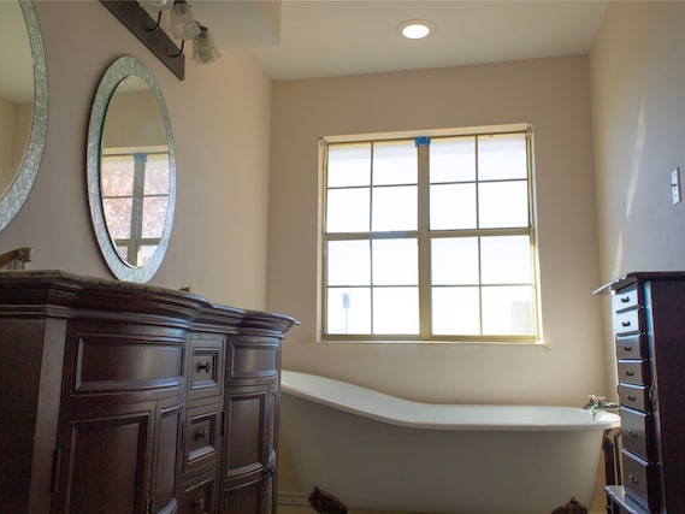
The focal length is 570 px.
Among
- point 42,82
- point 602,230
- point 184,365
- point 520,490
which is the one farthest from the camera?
point 602,230

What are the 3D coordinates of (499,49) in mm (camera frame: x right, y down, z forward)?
(940, -1244, 3454)

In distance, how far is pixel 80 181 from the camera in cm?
184

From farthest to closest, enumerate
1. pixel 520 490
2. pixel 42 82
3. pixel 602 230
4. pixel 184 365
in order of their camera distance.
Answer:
pixel 602 230 > pixel 520 490 > pixel 42 82 > pixel 184 365

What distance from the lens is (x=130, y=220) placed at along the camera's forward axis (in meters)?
2.11

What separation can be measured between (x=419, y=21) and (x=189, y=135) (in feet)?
4.71

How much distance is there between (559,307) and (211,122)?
2187 millimetres

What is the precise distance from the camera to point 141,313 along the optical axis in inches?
43.7

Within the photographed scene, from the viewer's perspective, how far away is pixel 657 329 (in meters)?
1.47

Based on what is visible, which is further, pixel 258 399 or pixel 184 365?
pixel 258 399

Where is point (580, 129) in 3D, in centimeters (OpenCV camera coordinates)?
(143, -77, 346)

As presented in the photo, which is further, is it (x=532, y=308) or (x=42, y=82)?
(x=532, y=308)

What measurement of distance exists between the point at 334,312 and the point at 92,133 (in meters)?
2.09

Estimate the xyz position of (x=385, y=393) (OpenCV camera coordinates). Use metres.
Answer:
(0.26, 0.80, 3.39)

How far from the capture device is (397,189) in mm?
3738

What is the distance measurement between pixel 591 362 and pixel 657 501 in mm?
1842

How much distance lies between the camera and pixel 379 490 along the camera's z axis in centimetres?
266

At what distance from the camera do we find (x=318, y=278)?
365 cm

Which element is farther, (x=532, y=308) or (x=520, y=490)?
(x=532, y=308)

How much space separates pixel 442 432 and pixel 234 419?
47.0 inches

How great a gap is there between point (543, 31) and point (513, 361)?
74.0 inches

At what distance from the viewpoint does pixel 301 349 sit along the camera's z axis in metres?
3.54

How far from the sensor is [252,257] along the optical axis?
11.3 ft
